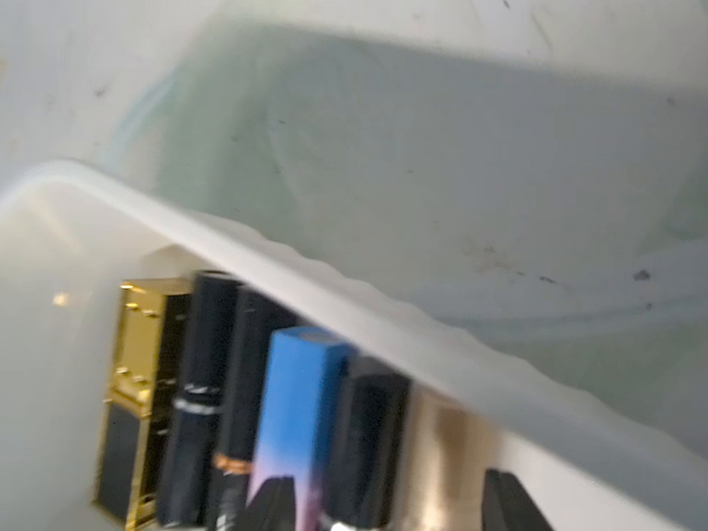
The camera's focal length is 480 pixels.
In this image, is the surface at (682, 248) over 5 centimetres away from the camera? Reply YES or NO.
YES
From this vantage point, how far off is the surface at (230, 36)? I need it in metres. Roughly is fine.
~0.20 metres
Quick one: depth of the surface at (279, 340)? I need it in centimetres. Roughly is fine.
~15 centimetres
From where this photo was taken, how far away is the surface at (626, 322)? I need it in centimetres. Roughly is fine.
~12 centimetres
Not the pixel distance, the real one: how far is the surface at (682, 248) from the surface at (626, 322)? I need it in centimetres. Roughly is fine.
~2 centimetres
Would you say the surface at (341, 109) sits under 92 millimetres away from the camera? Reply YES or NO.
NO
